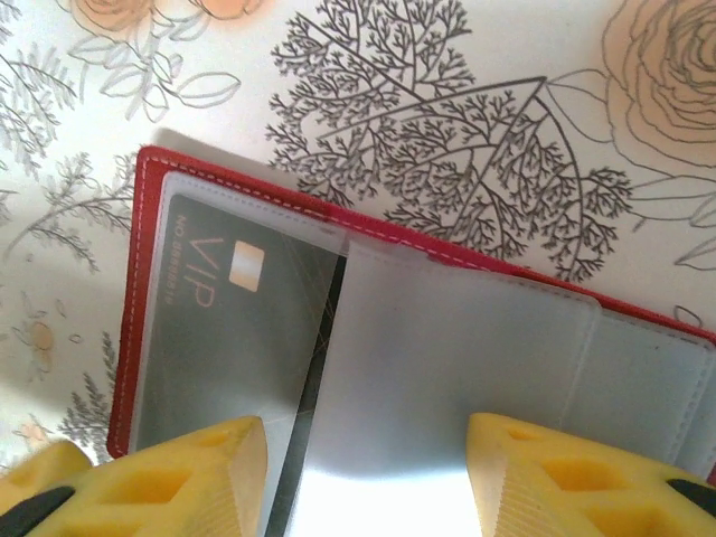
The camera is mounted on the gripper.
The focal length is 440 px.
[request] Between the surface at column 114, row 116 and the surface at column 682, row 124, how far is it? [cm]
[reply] About 14.1 cm, straight-line.
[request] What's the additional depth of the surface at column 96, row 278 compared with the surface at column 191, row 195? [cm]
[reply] Close to 3.2 cm.
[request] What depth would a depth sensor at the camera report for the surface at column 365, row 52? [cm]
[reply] 9.6 cm from the camera.
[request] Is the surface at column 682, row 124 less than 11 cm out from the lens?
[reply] yes
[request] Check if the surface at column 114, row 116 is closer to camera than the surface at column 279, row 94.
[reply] no
